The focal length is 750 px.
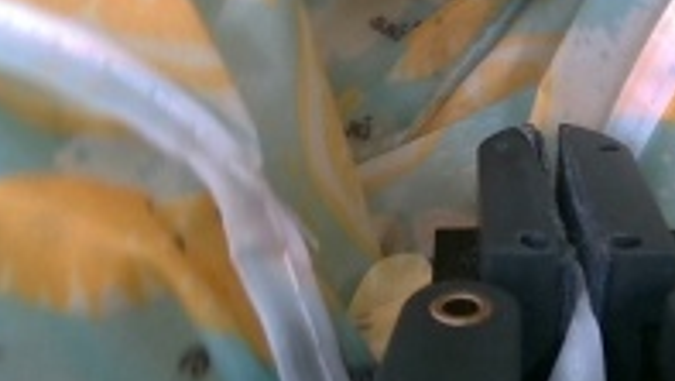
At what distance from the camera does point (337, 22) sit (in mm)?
147

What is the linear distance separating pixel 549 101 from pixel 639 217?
3.0 cm

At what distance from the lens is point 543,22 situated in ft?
0.426

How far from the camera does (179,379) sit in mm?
98

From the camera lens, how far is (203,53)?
0.094 m

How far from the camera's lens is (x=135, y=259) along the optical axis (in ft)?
0.328

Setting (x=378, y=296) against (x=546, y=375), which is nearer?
(x=546, y=375)

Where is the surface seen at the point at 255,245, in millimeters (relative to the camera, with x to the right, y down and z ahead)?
(-9, 6, 93)

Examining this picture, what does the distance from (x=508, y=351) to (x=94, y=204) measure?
0.060 m

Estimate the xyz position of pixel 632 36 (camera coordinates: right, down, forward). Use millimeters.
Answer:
(39, -21, 94)

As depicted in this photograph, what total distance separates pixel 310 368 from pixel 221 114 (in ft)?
0.106

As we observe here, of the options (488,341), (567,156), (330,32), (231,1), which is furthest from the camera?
(330,32)

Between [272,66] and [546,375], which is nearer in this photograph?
[546,375]

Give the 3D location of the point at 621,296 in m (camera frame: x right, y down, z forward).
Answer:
(0.028, 0.011, 0.072)

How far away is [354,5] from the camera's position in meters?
0.146

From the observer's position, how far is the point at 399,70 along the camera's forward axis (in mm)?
138

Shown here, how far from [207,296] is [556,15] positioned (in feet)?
0.256

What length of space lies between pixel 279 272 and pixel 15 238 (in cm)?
3.3

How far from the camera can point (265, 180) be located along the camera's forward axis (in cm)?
9.5

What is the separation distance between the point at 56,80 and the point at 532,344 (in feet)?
0.213

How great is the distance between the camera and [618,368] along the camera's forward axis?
0.074m

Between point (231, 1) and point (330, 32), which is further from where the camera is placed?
point (330, 32)

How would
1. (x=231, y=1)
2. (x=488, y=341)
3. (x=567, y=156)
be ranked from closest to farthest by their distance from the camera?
(x=488, y=341), (x=567, y=156), (x=231, y=1)
